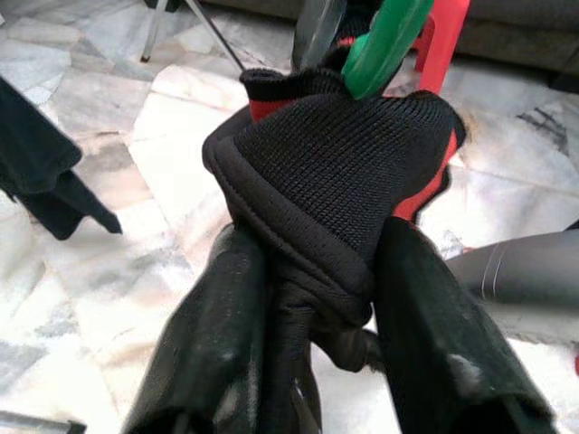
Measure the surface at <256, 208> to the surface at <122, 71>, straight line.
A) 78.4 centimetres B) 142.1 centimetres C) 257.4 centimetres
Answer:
B
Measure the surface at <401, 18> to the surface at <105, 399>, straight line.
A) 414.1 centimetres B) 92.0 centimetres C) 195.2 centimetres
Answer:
B
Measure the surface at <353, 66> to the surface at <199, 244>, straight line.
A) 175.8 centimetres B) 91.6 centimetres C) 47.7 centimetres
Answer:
B
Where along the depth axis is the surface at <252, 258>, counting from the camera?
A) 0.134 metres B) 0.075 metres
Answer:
B
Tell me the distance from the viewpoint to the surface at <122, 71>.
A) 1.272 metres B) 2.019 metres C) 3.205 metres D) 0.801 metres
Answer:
A
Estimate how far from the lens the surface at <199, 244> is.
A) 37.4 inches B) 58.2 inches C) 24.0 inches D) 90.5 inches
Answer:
A
